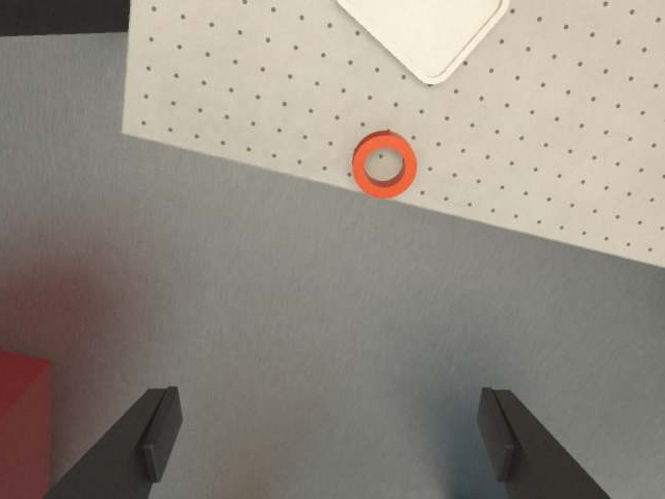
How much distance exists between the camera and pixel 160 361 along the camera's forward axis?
145.2cm

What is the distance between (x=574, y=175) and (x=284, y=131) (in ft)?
0.781

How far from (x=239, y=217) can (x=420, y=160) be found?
35.97 inches

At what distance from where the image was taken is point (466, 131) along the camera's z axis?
15.47 inches

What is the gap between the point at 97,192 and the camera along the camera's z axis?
1248 millimetres

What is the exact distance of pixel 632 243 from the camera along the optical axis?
16.85 inches

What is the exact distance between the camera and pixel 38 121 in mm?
1181

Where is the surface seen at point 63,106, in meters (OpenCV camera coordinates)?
(-0.614, -0.327, 1.165)

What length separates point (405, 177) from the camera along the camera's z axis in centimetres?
39.0

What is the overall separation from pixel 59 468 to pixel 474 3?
6.015ft

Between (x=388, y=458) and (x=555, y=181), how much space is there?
1.382m

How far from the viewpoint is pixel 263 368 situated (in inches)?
57.24

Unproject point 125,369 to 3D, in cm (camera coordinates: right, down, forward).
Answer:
(-59.8, 34.7, 146.7)

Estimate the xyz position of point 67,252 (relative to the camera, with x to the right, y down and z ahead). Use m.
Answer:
(-0.686, 0.007, 1.317)

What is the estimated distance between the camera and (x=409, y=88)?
1.251 ft

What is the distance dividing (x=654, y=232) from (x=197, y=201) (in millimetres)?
1032

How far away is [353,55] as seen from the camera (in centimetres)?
37.3

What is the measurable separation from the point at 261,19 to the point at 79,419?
1544 mm
